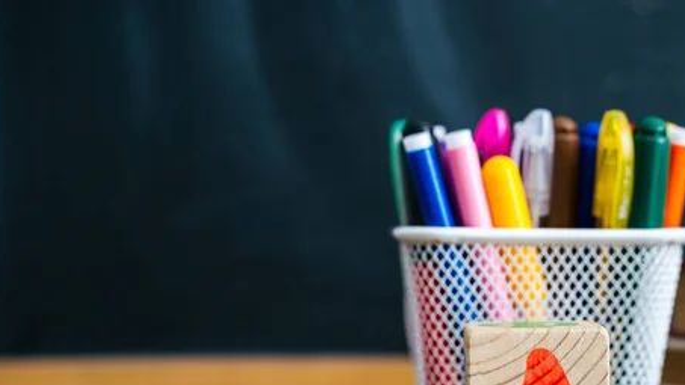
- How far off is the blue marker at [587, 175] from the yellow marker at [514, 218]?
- 2.7 cm
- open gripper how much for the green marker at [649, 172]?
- 1.0 cm
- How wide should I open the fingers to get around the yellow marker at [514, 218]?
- 1.1 cm
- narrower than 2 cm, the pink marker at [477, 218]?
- yes
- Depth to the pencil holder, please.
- 47.3 cm
